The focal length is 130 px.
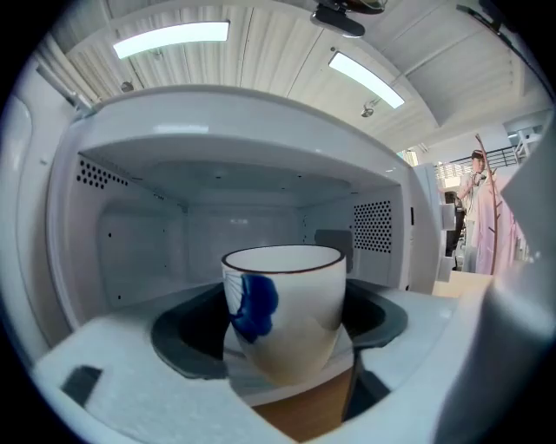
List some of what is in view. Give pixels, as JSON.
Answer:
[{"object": "white microwave", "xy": [130, 173]}, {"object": "white cup", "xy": [287, 312]}]

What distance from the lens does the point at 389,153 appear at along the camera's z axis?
0.380 feet

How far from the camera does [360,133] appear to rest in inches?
3.82
